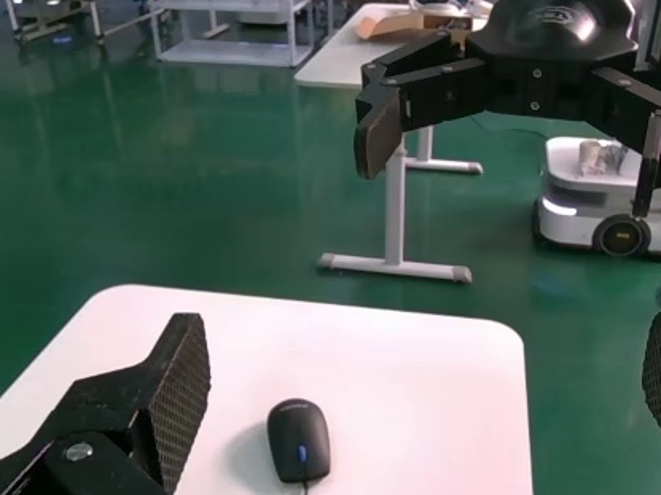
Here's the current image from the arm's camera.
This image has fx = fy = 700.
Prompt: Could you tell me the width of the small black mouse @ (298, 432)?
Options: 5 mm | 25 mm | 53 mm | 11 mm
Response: 53 mm

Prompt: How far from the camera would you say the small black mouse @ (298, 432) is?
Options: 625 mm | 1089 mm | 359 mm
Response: 625 mm

